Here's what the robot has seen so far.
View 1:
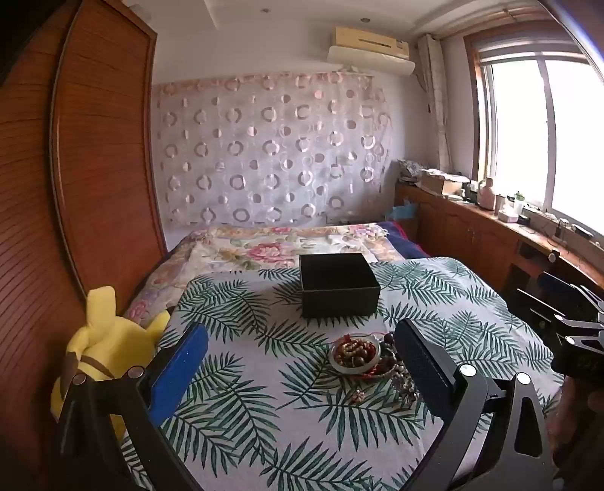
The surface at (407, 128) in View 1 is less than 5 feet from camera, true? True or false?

false

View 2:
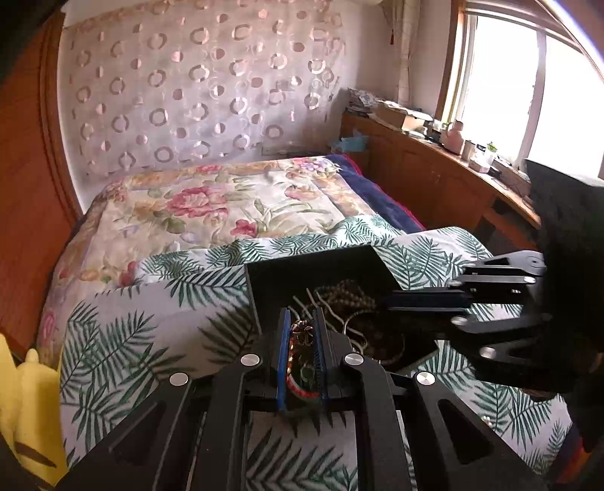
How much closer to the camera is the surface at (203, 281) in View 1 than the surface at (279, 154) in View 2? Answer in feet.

4.7 feet

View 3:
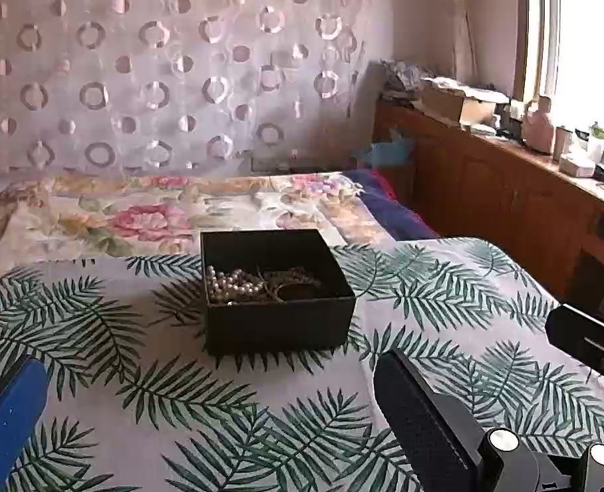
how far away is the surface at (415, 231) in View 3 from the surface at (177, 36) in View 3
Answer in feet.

4.9 feet

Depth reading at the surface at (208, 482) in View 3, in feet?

0.8 feet

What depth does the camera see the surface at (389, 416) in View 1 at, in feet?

0.7 feet

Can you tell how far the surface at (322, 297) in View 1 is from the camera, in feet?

1.2 feet

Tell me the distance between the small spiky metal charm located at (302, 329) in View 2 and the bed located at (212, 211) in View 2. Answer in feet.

2.6 feet

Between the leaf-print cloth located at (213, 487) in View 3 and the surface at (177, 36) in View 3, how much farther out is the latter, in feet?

5.2 feet

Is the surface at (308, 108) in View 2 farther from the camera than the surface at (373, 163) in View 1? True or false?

false

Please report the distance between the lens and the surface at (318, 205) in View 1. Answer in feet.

7.4 feet

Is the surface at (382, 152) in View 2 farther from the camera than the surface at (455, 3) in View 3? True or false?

false

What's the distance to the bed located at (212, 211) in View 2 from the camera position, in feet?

2.7 feet

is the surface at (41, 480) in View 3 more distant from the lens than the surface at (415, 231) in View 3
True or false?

false

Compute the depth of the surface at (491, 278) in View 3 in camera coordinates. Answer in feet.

1.7 feet

